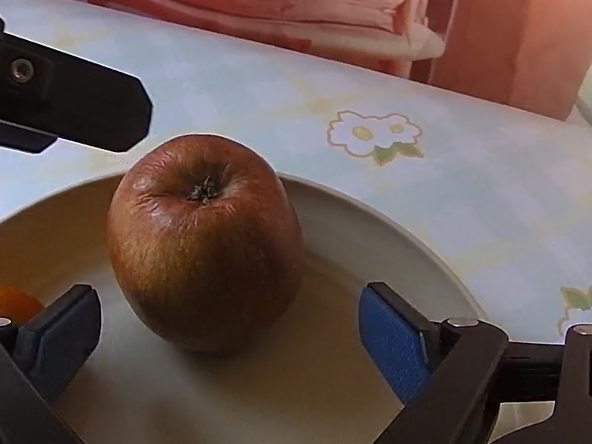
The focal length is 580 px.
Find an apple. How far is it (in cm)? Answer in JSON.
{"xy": [207, 241], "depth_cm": 15.4}
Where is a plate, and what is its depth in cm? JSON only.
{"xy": [381, 237], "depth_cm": 18.9}
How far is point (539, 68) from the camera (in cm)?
37.2
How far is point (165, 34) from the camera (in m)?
0.336
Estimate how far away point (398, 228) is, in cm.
18.7
